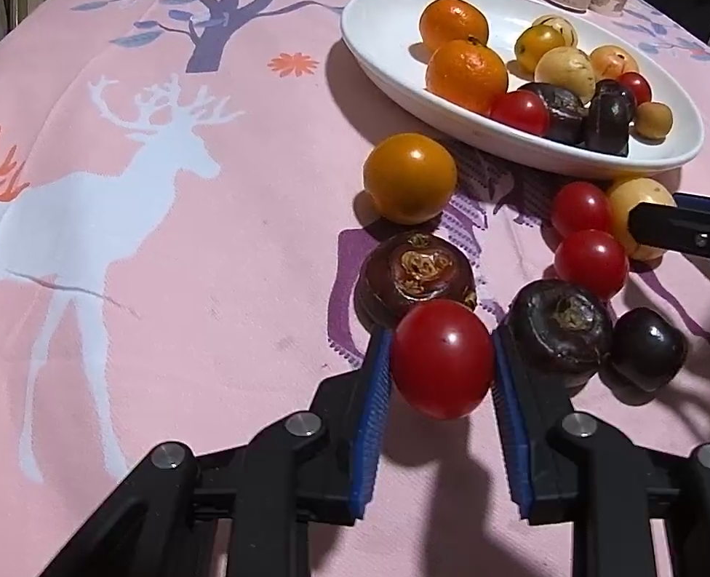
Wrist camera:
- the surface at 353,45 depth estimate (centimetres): 21.3
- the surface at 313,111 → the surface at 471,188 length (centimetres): 9.8
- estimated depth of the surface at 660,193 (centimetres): 17.1
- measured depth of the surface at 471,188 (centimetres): 20.8
